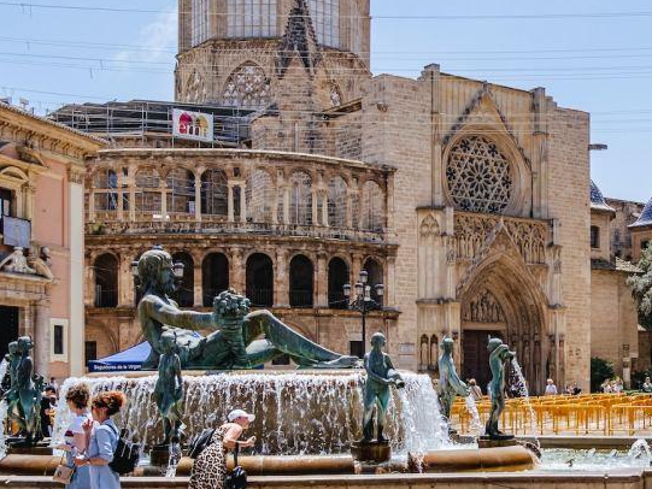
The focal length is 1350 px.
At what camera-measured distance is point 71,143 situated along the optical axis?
37515 millimetres

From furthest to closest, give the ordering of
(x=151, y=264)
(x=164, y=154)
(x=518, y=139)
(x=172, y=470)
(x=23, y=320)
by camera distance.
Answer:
1. (x=518, y=139)
2. (x=164, y=154)
3. (x=23, y=320)
4. (x=151, y=264)
5. (x=172, y=470)

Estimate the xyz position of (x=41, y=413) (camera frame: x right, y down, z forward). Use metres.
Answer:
(-3.31, 1.98, 16.22)

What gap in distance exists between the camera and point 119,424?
570 inches

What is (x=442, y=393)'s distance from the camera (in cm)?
1696

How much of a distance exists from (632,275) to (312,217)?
83.1 ft

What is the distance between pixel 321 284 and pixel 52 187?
14.8 meters

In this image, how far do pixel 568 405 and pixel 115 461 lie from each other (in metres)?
18.3

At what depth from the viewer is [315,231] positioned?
4998 centimetres

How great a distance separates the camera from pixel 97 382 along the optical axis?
1450 cm

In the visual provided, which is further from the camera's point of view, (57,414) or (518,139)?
(518,139)

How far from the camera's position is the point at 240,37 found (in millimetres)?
61219

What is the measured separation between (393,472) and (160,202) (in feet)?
128

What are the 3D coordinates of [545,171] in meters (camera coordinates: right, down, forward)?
(9.58, -3.19, 58.53)

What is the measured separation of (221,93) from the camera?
61.5m

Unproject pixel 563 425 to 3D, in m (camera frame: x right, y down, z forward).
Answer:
(5.29, 4.05, 29.86)

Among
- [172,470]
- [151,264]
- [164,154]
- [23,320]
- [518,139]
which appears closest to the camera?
[172,470]

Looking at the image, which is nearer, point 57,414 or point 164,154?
point 57,414

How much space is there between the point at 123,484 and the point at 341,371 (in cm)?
429

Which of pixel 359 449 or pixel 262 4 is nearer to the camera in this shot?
pixel 359 449

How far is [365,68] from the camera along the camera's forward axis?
6308 centimetres

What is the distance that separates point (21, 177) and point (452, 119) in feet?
81.0

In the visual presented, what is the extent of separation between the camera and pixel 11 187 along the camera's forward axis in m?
34.6
